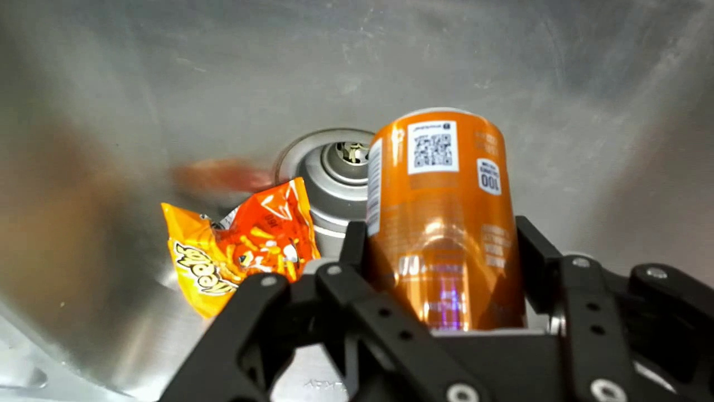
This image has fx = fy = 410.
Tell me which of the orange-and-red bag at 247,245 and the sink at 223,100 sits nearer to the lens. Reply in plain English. Closer: the sink
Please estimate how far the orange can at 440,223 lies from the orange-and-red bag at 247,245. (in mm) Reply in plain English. About 213 millimetres apart.
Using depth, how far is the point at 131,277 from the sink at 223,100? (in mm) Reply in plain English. Straight line: 178 millimetres.
